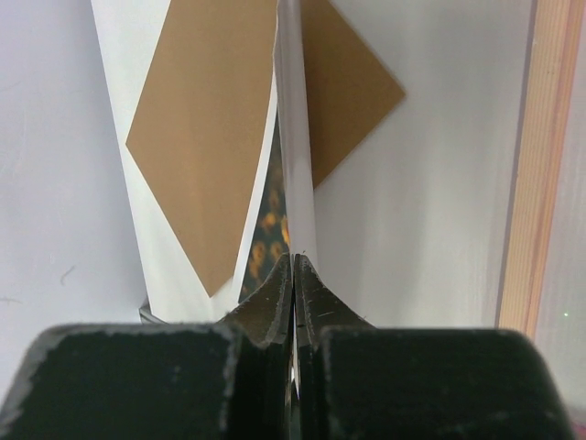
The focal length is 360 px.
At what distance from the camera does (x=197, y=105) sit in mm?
464

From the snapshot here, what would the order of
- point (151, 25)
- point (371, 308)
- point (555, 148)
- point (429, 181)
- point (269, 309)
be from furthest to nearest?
point (151, 25)
point (371, 308)
point (429, 181)
point (555, 148)
point (269, 309)

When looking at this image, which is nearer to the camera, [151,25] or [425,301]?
[425,301]

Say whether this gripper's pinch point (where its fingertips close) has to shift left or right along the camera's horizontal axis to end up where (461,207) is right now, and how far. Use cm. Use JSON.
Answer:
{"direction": "right", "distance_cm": 13.0}

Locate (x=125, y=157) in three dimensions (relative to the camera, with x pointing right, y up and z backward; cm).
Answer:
(-30.1, 10.0, -63.2)

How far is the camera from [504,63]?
0.790 ft

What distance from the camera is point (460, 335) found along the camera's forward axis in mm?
33

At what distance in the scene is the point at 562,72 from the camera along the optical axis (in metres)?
0.222

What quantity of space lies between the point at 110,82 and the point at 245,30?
0.355 metres

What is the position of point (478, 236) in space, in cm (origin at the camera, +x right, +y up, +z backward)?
(14.1, -1.7, -27.4)

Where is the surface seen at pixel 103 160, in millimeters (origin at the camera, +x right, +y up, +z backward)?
(-355, 97, -659)

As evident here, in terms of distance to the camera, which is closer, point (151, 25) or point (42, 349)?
point (42, 349)

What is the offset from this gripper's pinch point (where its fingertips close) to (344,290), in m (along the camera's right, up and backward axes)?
(0.052, -0.062, -0.221)

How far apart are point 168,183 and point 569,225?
1.628 feet

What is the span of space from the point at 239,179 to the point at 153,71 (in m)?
0.228

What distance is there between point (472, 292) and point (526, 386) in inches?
11.37

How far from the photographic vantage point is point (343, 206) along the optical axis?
35.0 centimetres

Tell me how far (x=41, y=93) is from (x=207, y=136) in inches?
13.07

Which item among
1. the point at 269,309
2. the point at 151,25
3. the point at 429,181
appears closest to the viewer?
the point at 269,309

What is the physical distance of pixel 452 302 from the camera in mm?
298

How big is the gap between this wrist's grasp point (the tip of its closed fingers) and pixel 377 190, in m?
0.192

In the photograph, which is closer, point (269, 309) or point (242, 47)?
point (269, 309)

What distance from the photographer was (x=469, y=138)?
264 millimetres

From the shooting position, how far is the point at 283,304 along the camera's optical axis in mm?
92

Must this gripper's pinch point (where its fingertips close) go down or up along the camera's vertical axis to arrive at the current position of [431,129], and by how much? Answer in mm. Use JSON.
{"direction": "up", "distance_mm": 83}

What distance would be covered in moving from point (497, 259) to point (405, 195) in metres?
0.087

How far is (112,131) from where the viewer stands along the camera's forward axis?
0.663 m
